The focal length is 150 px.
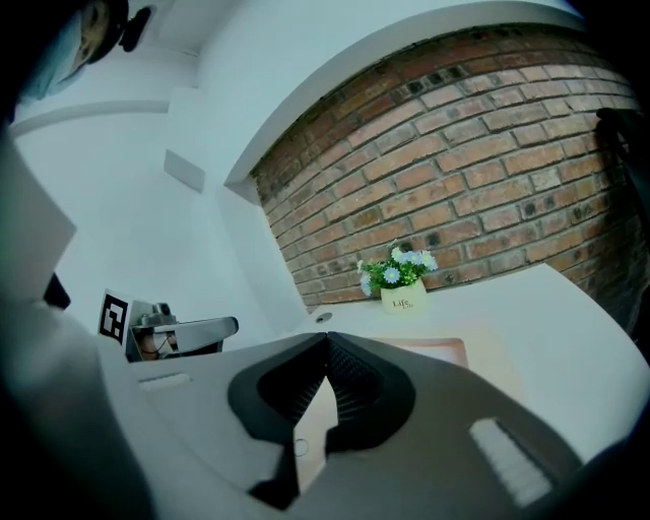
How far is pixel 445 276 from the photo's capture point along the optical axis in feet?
1.214

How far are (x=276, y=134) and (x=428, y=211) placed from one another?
54.1cm

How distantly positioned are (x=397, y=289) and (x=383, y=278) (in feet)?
0.150

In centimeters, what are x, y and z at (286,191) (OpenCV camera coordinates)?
(-16.6, -25.9, 57.2)

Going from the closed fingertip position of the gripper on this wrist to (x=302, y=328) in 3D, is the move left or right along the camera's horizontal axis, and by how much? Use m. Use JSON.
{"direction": "left", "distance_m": 0.088}

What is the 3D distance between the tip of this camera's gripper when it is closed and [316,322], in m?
0.455

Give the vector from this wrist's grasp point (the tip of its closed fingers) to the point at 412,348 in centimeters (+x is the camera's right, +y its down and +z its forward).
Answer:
(16.6, 12.1, 13.9)

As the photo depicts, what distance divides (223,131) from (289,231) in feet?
1.612

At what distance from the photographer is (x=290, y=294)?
2.246ft

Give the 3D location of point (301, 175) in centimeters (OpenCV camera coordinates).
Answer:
(-10.1, -29.6, 51.7)

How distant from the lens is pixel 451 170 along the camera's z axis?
0.952 feet

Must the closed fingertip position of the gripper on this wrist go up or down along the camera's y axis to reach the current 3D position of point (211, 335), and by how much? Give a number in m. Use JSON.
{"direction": "down", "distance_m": 0.036}

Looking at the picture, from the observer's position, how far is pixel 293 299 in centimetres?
68.6

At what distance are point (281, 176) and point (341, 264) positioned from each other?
42.1 cm

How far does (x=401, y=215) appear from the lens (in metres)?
0.394

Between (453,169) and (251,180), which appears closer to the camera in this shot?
(453,169)

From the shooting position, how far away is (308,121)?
0.431 meters

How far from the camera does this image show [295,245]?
630 mm

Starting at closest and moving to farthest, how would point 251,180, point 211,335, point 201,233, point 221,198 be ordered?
point 211,335
point 201,233
point 221,198
point 251,180

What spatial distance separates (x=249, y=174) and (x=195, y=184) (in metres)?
0.256

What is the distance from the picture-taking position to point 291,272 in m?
0.692

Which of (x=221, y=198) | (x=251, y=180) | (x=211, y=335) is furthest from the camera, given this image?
(x=251, y=180)

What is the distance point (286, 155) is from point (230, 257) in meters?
0.446

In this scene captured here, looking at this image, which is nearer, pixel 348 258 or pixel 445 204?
pixel 445 204

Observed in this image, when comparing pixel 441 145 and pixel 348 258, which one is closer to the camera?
pixel 441 145

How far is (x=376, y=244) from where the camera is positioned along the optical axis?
1.491 feet

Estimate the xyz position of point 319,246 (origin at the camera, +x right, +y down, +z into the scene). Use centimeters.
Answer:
(-3.5, -3.9, 56.7)
